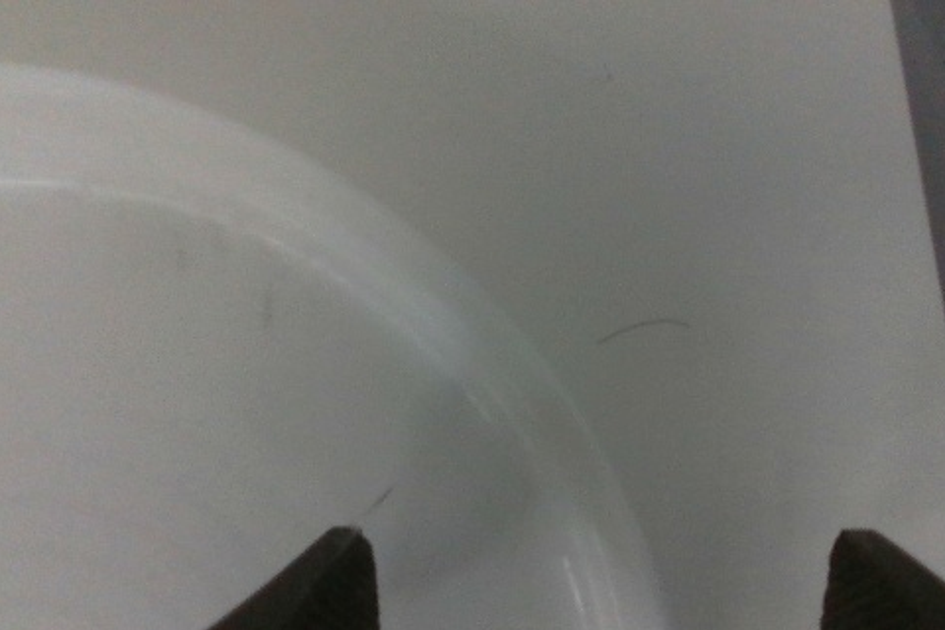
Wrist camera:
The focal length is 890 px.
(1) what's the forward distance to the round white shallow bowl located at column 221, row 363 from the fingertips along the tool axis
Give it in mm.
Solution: 22 mm.
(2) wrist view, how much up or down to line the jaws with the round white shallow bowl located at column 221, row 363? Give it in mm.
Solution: Up 25 mm.
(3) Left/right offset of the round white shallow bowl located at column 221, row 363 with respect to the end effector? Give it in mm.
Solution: Left 55 mm.
